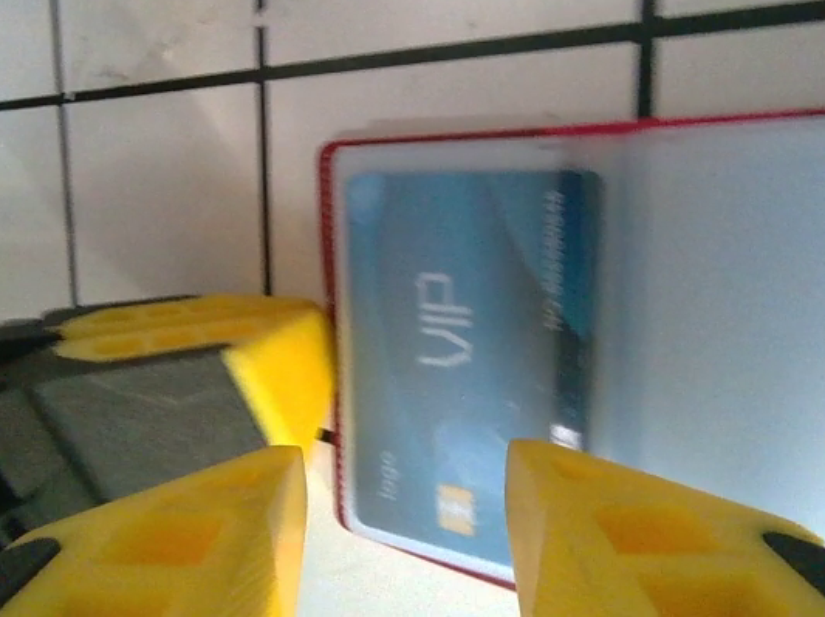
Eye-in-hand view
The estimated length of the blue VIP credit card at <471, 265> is 88 mm.
